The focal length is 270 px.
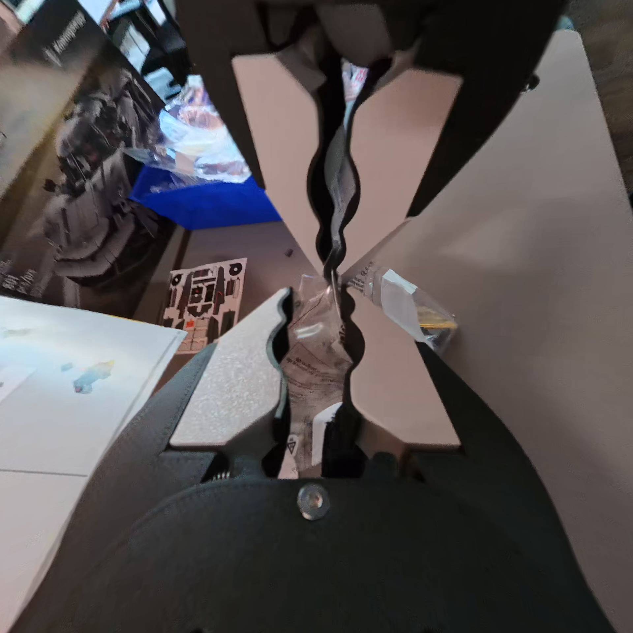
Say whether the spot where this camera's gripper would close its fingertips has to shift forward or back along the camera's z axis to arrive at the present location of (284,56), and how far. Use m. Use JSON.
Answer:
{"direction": "back", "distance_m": 0.078}

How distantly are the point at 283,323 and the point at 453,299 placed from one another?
0.240 meters

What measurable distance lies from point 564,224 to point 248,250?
1.278ft

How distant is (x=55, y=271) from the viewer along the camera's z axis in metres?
0.371

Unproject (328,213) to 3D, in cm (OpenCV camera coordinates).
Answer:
(0.5, -4.4, 11.5)

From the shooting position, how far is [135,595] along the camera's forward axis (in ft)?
0.128

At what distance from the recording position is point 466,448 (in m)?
0.062

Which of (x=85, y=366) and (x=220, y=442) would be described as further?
(x=85, y=366)

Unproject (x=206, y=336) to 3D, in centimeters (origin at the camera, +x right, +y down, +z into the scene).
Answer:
(-16.4, 2.9, 39.5)

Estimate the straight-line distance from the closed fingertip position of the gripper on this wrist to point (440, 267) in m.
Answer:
0.207

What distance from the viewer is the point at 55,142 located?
0.347 m

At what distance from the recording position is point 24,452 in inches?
5.32

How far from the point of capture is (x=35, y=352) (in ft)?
0.582

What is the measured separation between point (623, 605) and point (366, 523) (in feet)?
0.939

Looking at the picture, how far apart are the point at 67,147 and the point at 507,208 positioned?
1.834 ft

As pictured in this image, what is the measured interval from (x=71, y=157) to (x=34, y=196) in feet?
0.241

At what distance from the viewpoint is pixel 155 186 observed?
0.442 meters

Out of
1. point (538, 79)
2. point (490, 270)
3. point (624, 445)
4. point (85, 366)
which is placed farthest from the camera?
point (538, 79)

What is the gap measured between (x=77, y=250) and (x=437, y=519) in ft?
1.705

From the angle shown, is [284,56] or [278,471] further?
[278,471]

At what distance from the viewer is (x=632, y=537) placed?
187 millimetres

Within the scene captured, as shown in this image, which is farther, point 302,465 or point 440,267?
point 440,267

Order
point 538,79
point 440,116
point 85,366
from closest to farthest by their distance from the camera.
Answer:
point 440,116 < point 85,366 < point 538,79

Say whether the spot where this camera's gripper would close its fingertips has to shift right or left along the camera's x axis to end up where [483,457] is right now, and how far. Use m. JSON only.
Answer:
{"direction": "right", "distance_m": 0.037}

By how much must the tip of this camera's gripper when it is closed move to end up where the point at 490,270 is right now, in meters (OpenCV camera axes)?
(0.182, -0.032, 0.127)

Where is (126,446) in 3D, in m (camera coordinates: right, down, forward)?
(-0.044, 0.030, 0.062)

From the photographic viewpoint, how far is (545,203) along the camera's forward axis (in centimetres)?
27.9
